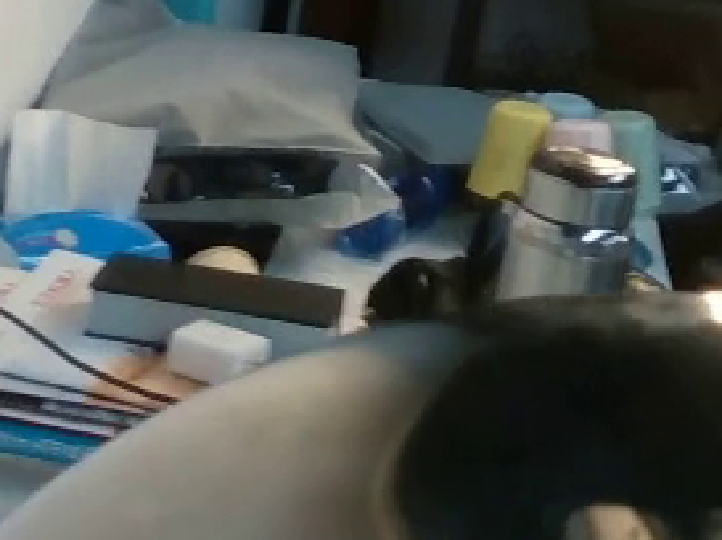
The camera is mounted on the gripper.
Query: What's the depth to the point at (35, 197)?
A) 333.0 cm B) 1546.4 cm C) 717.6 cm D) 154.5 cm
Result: D
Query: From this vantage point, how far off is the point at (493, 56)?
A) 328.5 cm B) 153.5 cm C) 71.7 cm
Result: A
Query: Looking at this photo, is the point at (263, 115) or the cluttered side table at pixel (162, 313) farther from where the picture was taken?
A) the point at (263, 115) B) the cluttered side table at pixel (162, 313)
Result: A
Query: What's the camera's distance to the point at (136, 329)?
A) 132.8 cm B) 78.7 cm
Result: A
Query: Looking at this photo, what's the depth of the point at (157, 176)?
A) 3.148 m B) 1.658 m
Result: B
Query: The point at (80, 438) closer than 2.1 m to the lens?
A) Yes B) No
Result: A
